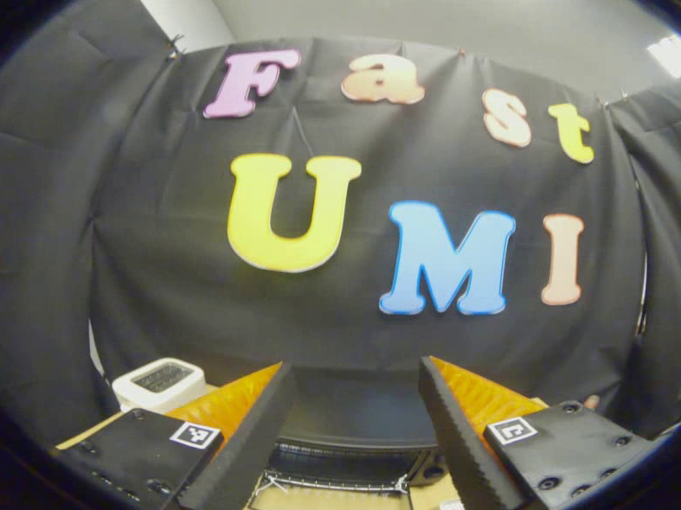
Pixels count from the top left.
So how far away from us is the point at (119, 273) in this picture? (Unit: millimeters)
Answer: about 668 mm
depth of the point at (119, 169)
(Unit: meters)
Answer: about 0.68 m
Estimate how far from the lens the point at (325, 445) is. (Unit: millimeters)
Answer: about 323 mm
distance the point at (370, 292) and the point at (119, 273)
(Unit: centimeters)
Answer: about 77 cm
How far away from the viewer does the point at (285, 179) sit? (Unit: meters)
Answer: about 0.70 m
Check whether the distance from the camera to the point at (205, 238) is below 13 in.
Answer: no
